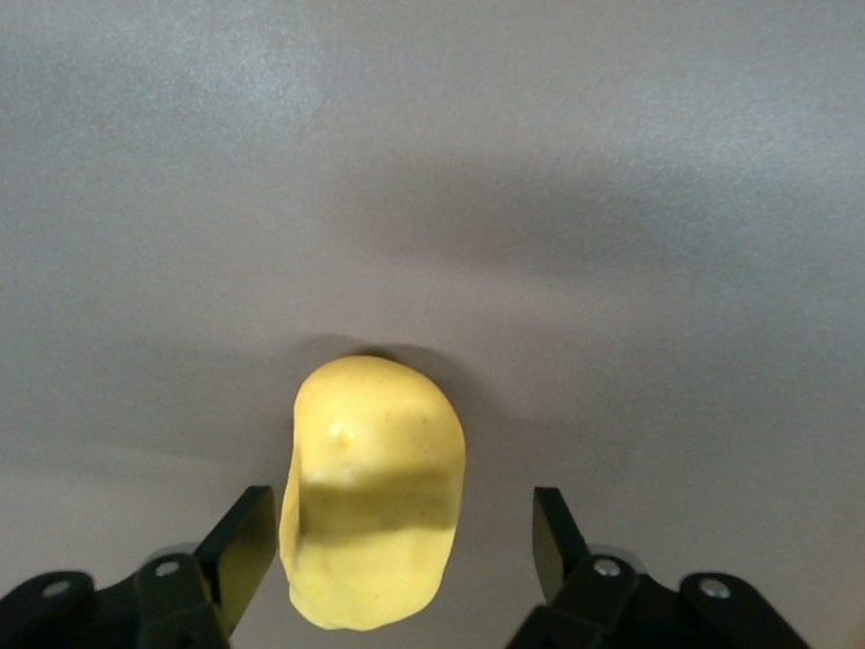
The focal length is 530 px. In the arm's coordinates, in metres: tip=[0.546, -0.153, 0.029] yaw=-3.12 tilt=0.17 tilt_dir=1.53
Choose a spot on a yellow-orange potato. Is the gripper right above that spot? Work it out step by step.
Yellow-orange potato: pixel (372, 494)
Where the gripper would land: (403, 528)
Offset right in the image ≈ -0.008 m
Offset up in the image ≈ 0.019 m
Image right, in the arm's axes = (cos(yaw), sin(yaw)) = (cos(-3.12), sin(-3.12)) = (-1.000, -0.022)
Image up, in the arm's axes = (-sin(yaw), cos(yaw)) = (0.022, -1.000)
Move = offset right × image right + offset up × image up = -0.008 × (-1.000, -0.022) + 0.019 × (0.022, -1.000) = (0.008, -0.019) m
Goal = tip + move = (0.546, -0.153) + (0.008, -0.019) = (0.554, -0.172) m
Distance to move = √(0.008² + (-0.019)²) = 0.021 m
Lined up (within 0.02 m)? 0.021 ≥ 0.02, so no
